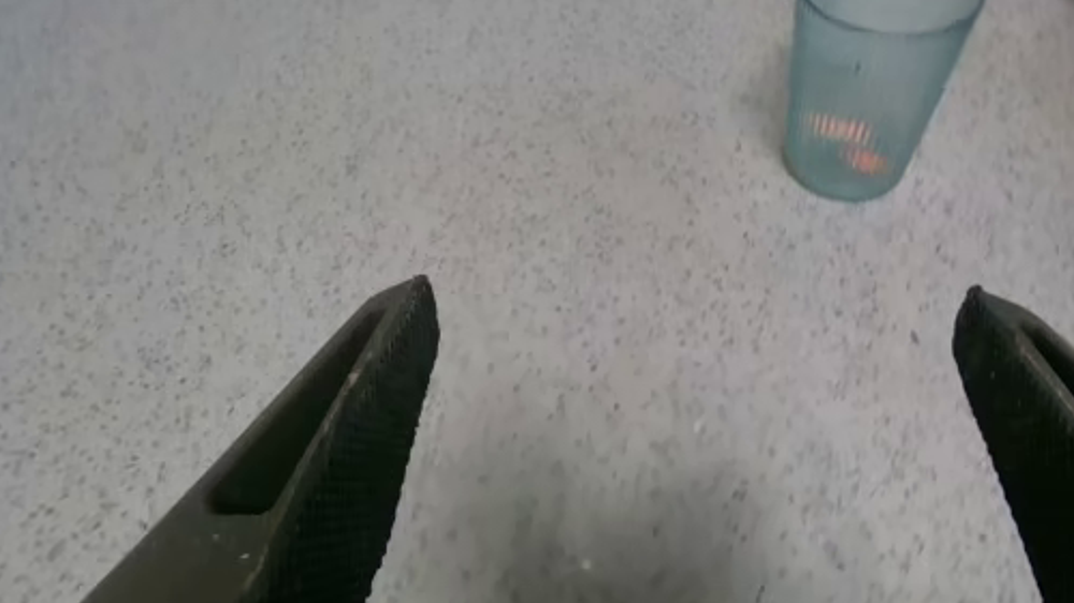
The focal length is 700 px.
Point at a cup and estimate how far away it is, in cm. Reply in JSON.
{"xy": [888, 3], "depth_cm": 35.7}
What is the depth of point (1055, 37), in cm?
46.2
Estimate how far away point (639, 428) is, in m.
0.318
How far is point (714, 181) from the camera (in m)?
0.403
